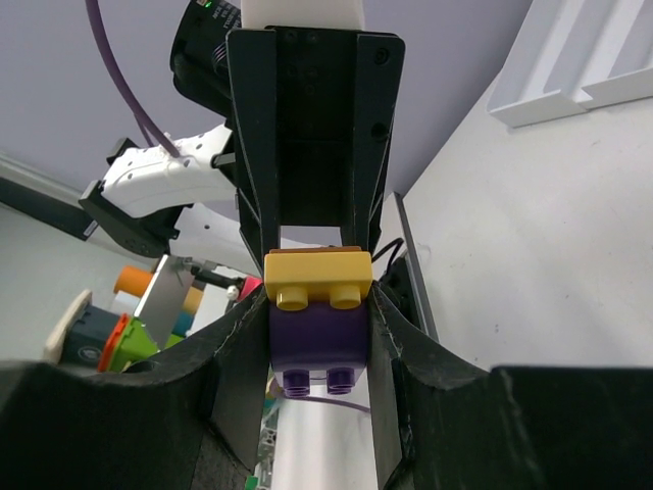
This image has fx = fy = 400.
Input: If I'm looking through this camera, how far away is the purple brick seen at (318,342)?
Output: 0.122 m
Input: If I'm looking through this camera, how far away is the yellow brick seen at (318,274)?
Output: 0.118 m
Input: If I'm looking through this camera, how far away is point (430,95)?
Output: 0.704 m
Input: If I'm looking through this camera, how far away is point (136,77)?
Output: 0.677 m
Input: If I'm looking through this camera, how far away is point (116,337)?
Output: 2.216 m
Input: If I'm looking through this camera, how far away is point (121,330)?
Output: 2.259 m
